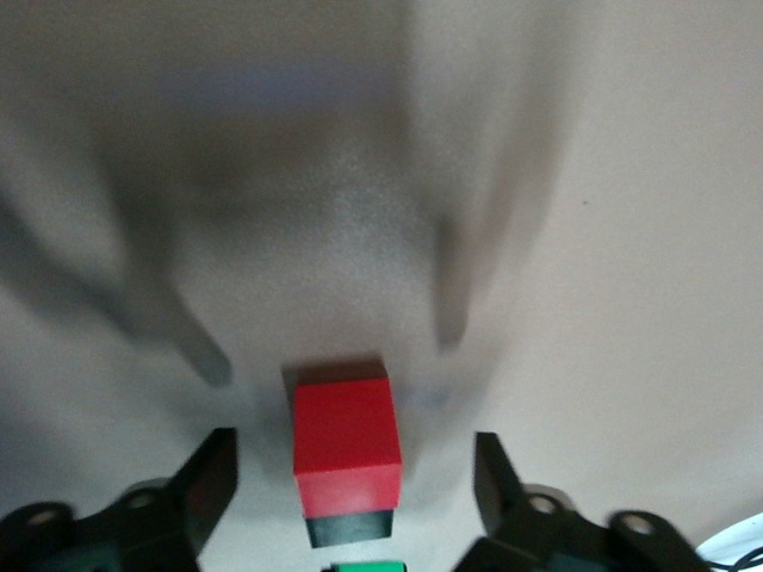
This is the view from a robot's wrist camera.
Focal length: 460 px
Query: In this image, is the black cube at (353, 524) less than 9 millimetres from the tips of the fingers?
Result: no
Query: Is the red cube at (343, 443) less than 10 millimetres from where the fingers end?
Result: no
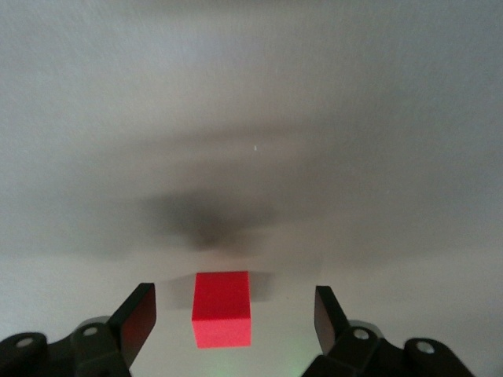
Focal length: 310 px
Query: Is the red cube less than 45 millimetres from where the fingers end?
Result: yes
